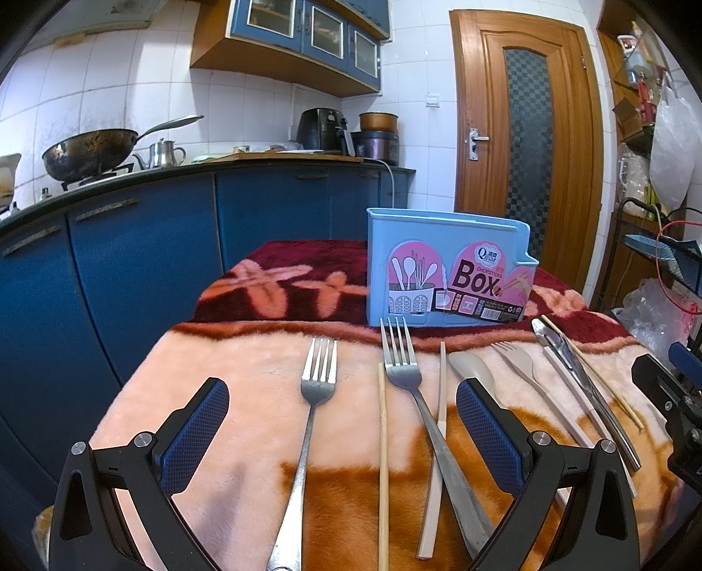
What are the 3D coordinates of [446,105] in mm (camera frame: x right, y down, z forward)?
(553, -1050, 1264)

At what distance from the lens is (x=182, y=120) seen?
57.9cm

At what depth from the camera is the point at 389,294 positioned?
0.836ft

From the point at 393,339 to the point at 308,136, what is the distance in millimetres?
1240

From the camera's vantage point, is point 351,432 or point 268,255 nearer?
point 351,432

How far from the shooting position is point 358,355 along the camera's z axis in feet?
0.711

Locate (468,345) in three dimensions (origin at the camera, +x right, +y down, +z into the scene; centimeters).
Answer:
(10.7, 5.4, 22.8)

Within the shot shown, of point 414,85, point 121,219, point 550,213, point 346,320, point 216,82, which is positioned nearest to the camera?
point 346,320

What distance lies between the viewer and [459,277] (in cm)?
24.5

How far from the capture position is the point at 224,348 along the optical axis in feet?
0.715

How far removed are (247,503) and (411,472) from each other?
8.8 cm

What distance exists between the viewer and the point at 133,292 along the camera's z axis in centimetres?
47.1

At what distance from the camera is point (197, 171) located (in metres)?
0.530

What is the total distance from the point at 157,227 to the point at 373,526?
64.7 cm

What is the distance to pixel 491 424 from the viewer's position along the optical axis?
74 millimetres

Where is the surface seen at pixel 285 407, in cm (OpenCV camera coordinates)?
(-4.3, 7.9, 16.3)

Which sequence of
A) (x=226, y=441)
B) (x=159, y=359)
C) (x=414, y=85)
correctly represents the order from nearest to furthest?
1. (x=226, y=441)
2. (x=159, y=359)
3. (x=414, y=85)

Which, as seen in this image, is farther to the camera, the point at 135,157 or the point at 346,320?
the point at 135,157

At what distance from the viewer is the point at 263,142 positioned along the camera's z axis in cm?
120.4

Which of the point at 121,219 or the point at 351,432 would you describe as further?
the point at 121,219

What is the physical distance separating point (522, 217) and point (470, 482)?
4.890 ft

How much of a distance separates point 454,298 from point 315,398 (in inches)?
6.35

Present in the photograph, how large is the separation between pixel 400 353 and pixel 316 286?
0.166 m
